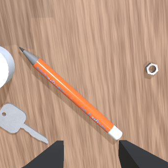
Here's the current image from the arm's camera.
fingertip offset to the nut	Right: 6.5 centimeters, up: 1.8 centimeters, forward: 12.4 centimeters
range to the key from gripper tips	14.2 centimeters
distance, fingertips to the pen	11.7 centimeters
